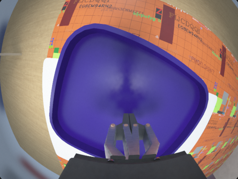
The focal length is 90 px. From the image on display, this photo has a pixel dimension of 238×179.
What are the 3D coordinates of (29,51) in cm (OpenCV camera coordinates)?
(-166.0, -70.4, 102.4)

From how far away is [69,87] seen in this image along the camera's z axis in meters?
0.141

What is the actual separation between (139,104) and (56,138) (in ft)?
0.741

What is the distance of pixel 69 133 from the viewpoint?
16.5 cm

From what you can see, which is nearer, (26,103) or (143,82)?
(143,82)

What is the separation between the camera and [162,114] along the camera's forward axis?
0.143 meters

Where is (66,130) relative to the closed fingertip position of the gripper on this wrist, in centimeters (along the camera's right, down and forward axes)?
(-13.1, 4.5, 2.6)

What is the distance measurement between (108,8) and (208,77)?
232 mm

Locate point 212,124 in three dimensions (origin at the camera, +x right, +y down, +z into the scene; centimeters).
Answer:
(26.6, 10.0, 15.0)

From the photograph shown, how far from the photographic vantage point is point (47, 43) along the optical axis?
99.3 cm

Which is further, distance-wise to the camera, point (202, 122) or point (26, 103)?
point (26, 103)

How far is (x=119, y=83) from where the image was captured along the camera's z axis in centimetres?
13.5

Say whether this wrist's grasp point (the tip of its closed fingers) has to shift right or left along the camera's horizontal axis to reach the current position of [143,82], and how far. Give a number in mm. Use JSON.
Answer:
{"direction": "right", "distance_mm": 22}

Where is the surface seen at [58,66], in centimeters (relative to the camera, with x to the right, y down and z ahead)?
(-9.1, -3.5, 11.5)

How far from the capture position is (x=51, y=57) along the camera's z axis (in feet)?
0.442

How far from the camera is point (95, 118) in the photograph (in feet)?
0.496

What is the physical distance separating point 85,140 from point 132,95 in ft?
0.453

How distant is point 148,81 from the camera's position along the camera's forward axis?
0.132 metres

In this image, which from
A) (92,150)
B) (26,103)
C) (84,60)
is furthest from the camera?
(26,103)

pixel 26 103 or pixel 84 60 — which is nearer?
pixel 84 60

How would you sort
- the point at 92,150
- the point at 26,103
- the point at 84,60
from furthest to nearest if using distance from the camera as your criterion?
the point at 26,103 → the point at 92,150 → the point at 84,60

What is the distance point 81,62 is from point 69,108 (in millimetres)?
84

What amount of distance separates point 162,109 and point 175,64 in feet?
0.250

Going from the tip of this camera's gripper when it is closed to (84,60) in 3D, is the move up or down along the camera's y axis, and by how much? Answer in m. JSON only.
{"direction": "up", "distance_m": 0.090}

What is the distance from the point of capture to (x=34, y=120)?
1.353 meters

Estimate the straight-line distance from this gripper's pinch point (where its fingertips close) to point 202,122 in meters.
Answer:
0.195

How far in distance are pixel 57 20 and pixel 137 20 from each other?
0.154m
